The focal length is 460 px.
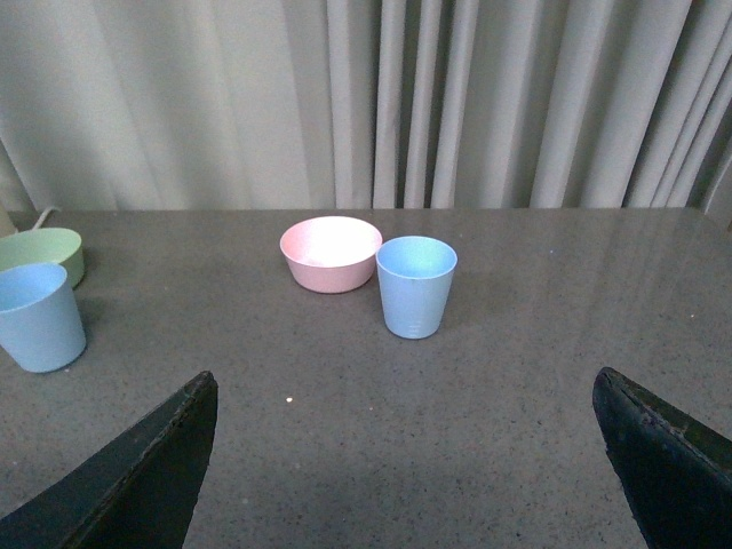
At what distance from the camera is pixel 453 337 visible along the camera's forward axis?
1.504 feet

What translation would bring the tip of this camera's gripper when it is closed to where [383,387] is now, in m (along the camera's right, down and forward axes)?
(0.007, 0.073, 0.304)

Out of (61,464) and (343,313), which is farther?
(343,313)

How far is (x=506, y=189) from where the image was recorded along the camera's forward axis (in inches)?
28.04

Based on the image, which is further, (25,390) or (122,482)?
(25,390)

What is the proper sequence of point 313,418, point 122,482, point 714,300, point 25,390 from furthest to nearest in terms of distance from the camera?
1. point 714,300
2. point 25,390
3. point 313,418
4. point 122,482

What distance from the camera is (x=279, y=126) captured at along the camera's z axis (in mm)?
648

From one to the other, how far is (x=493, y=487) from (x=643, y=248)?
0.443 meters

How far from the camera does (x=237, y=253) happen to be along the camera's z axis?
604mm

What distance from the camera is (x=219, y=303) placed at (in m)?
0.510

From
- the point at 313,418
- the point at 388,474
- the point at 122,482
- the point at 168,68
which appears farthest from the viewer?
the point at 168,68

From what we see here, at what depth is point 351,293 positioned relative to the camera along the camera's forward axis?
1.721 ft

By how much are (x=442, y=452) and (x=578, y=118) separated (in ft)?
1.665

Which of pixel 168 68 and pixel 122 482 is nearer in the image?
pixel 122 482

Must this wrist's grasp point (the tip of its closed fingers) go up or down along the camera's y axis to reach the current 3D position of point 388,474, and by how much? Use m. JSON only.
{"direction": "down", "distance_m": 0.120}

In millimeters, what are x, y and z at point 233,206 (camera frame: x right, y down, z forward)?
(-215, -119, 737)

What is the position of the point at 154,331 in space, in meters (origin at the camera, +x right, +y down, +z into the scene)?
(-0.219, 0.053, 0.471)

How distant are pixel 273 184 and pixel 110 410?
419mm

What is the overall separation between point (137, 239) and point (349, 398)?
16.60 inches

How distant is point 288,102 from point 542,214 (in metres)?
0.411

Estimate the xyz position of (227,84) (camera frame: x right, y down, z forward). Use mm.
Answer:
(-190, -267, 618)

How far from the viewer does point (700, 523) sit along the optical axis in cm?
7.2

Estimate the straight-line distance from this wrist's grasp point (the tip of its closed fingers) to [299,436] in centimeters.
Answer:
28.7

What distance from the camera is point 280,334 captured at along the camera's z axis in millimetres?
465

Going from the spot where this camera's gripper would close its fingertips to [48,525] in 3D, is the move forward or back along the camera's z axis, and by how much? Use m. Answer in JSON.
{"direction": "back", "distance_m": 0.041}

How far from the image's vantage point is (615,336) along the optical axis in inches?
18.09

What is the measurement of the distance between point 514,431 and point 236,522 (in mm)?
219
